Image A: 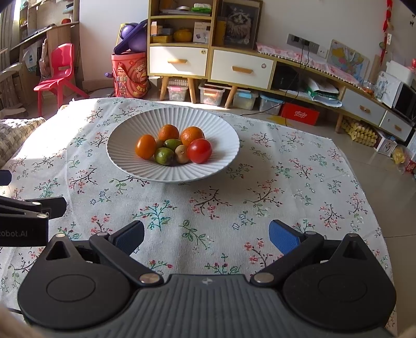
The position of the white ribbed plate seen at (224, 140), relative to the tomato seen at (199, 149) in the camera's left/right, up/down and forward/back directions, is 39 millimetres right, 23 millimetres up and 49 millimetres forward.
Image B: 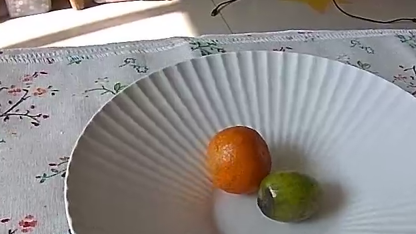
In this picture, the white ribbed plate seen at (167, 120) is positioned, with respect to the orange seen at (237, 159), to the left.
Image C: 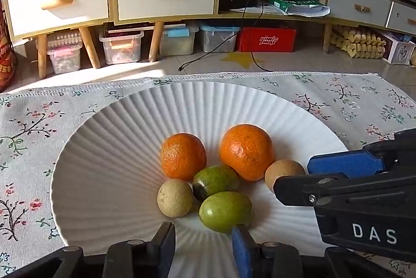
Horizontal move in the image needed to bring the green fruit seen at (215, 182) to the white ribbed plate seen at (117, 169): left.
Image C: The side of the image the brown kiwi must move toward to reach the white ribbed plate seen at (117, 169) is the left.
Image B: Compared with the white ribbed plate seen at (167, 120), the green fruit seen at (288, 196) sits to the right in the photo.
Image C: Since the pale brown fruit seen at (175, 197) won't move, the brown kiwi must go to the left in the image to meet it.
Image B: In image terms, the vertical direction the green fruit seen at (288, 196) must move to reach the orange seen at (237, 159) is up.
